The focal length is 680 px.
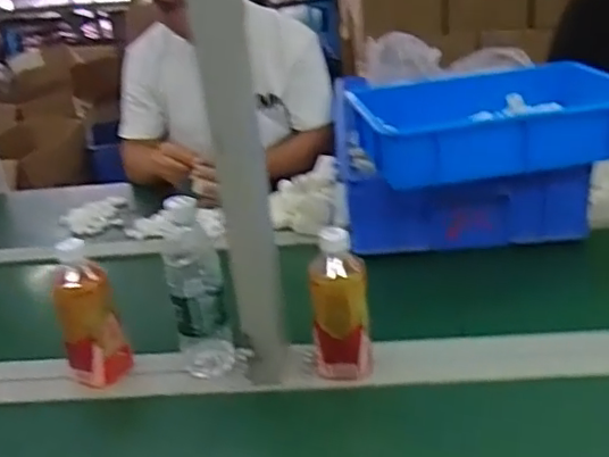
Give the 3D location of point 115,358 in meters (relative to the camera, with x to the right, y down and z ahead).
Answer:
(-0.230, 0.158, 0.836)

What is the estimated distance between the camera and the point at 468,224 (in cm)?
104.3

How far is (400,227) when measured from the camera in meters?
1.052

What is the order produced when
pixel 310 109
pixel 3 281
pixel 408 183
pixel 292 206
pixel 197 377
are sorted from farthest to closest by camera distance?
1. pixel 3 281
2. pixel 310 109
3. pixel 292 206
4. pixel 408 183
5. pixel 197 377

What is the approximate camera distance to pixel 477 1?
2.373 meters

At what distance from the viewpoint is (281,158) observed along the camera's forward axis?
1474mm

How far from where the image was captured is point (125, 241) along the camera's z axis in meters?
1.288

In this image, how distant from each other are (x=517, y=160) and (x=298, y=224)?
398mm

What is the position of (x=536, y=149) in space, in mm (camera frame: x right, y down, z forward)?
(326, -111, 940)

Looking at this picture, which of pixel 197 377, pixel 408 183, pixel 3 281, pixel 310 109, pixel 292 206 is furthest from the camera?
pixel 3 281

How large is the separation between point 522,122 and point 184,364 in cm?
55.9

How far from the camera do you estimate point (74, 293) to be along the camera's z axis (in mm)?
801

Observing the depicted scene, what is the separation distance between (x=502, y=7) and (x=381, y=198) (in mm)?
1635

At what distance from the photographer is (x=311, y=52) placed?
1.449 m

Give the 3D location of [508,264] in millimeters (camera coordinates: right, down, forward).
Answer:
(379, 66, 1247)

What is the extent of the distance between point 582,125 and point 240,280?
53.3cm

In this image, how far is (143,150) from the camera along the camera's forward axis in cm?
130.7

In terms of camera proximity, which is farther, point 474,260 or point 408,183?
point 474,260

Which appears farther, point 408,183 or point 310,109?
point 310,109

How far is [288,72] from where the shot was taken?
1464 mm

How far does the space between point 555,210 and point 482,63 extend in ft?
1.572

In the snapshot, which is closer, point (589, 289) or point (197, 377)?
point (197, 377)

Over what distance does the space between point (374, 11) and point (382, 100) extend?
139.0cm
